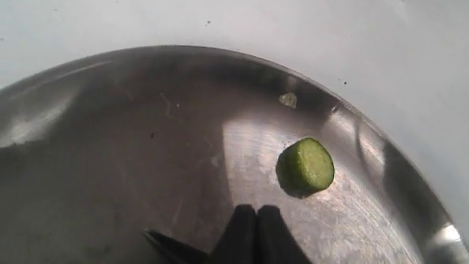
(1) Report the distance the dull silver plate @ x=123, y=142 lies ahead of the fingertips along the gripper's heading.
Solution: 0.8 inches.
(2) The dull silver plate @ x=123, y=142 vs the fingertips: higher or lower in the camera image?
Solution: Higher.
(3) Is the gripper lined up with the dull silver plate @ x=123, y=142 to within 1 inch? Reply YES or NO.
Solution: NO.
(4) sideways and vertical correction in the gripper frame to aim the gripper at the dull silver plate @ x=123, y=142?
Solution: Left by 1.8 inches / up by 0.9 inches.
